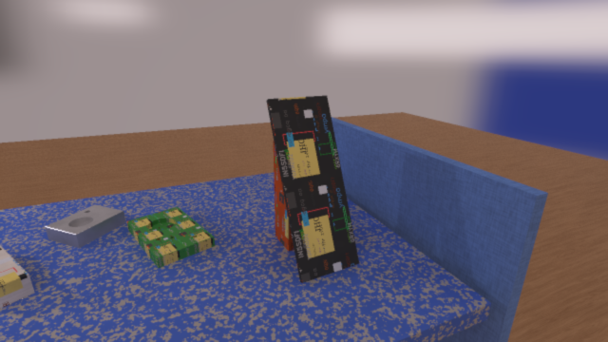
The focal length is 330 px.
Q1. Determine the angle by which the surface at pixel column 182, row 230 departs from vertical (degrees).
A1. around 90°

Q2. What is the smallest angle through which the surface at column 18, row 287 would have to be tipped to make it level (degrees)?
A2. around 90°

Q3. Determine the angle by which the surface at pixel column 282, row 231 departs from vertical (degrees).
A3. around 0°

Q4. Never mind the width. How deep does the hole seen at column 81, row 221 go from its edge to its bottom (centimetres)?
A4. around 0.7 cm

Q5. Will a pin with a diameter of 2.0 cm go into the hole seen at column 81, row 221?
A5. yep

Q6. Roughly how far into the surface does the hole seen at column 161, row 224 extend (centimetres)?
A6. around 0.9 cm

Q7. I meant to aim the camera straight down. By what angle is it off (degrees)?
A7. around 71°

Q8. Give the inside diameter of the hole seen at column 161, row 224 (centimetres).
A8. around 4.5 cm

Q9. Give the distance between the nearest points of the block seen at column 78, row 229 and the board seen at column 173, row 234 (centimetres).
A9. around 2.6 cm

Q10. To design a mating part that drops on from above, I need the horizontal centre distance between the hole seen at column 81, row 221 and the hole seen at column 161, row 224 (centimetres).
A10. around 13.2 cm

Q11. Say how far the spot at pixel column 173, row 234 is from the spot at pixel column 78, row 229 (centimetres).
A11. around 15.3 cm

